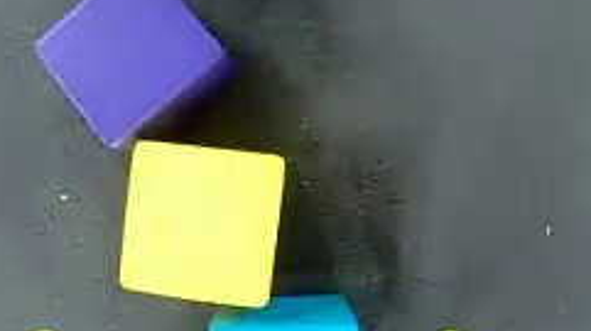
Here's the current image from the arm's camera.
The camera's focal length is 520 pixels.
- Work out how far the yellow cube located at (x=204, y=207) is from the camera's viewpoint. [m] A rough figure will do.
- It's 0.10 m away.
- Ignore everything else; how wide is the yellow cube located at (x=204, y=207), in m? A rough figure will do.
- Around 0.03 m, I'd say.
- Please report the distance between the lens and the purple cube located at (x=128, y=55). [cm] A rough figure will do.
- The purple cube located at (x=128, y=55) sits about 10 cm away.
